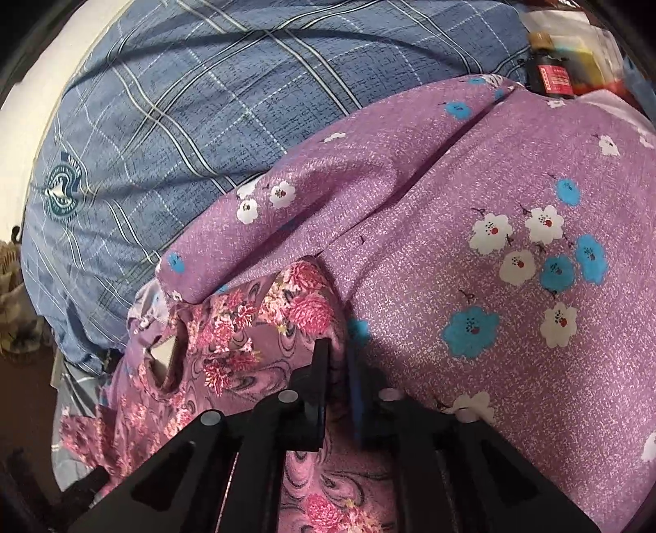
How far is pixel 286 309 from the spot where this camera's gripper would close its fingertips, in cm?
3.6

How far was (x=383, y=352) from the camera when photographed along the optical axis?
11.8 centimetres

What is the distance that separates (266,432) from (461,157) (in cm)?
18.3

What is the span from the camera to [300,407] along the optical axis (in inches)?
3.02

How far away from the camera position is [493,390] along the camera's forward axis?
3.18 inches

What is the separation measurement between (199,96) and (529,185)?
289 millimetres

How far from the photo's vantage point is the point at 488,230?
11.3 centimetres

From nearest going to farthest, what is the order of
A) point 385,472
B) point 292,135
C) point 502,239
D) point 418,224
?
point 385,472 → point 502,239 → point 418,224 → point 292,135

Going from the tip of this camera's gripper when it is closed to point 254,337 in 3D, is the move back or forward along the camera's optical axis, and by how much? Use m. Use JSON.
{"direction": "forward", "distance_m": 0.023}

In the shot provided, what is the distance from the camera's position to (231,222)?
0.171m

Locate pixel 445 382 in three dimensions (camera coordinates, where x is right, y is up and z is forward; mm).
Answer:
(48, -44, 95)

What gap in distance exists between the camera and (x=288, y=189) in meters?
0.153

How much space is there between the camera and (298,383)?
0.289 ft

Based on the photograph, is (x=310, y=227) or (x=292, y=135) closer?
(x=310, y=227)

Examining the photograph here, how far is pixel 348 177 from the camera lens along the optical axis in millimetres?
149

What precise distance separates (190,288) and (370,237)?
167 millimetres

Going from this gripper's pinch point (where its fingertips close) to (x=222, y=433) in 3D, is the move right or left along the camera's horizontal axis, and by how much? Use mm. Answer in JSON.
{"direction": "left", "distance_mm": 35}

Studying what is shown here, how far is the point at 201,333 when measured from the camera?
0.190 m

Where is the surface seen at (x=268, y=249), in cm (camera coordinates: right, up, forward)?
(-4.6, 2.2, 17.6)

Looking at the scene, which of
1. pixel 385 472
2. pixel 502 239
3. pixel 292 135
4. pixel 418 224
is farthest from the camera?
pixel 292 135

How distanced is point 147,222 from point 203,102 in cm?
16.1

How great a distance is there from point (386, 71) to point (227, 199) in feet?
0.615

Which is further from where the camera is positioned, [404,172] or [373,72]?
[373,72]

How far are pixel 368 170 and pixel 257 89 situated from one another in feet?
0.490

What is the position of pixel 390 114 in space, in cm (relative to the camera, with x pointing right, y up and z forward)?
(4.6, 13.1, 16.3)

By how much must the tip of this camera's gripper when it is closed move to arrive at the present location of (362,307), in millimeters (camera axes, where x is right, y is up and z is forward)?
(15, 22, 7)

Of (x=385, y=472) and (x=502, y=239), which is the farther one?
(x=502, y=239)
